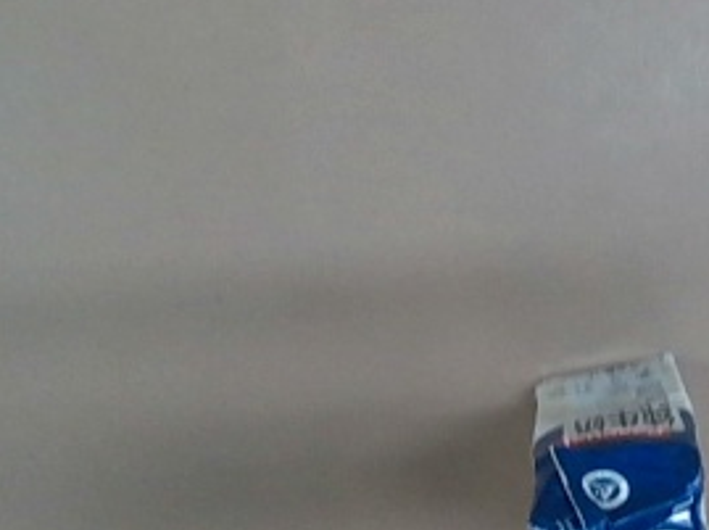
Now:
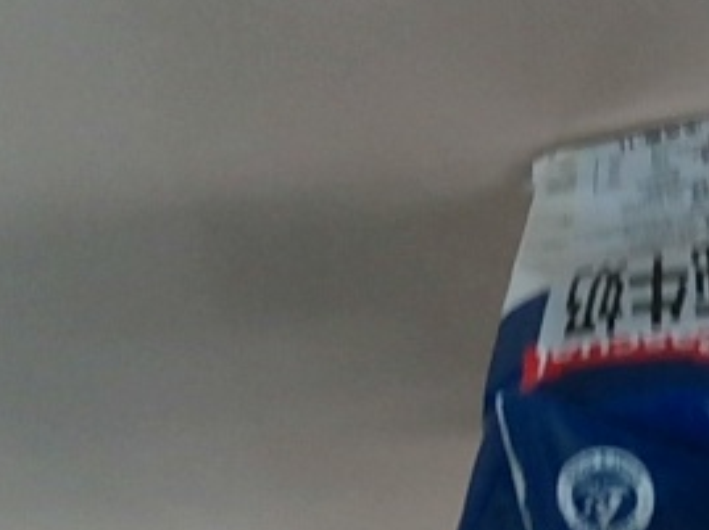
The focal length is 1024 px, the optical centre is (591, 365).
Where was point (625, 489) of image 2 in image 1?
[614, 485]
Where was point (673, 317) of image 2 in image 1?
[632, 425]
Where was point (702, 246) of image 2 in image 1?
[644, 405]
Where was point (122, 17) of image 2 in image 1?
[292, 293]
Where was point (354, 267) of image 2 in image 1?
[413, 455]
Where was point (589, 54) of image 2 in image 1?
[572, 324]
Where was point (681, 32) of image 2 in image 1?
[626, 313]
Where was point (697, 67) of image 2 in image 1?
[635, 333]
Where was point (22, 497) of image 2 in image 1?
out of view
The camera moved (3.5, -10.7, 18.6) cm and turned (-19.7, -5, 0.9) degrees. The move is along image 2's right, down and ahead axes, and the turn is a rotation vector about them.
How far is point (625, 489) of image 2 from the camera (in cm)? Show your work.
In image 1: (614, 485)
Lens distortion: small
With the camera's turn undone = (614, 485) rotated by (19.7, 5, -0.9) degrees = (705, 127)
Shift in y = 127 - 489 = -362 px
Pixels from centre = 127 - 365 = -238 px
Depth = (focal length * move down - pixels from centre * move ahead) / shift = (1024 * (-10.7) - (-238) * 18.6) / (-362) = (-10956.8 - (-4426.8)) / (-362) = -6530 / (-362) = 18.0 cm
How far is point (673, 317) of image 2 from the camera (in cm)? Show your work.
In image 1: (632, 425)
Lens distortion: small
With the camera's turn undone = (632, 425) rotated by (19.7, 5, -0.9) degrees = (725, 62)
Shift in y = 62 - 317 = -255 px
Pixels from centre = 62 - 365 = -303 px
Depth = (focal length * move down - pixels from centre * move ahead) / shift = (1024 * (-10.7) - (-303) * 18.6) / (-255) = (-10956.8 - (-5635.8)) / (-255) = -5321 / (-255) = 20.9 cm
